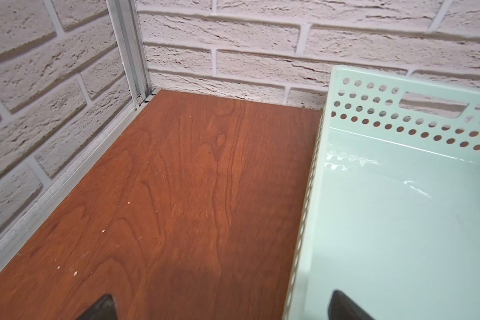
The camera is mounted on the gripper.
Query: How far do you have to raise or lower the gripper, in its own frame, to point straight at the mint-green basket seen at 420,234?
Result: down: 5.9cm
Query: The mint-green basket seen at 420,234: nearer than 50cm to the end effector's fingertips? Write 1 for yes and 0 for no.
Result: 1
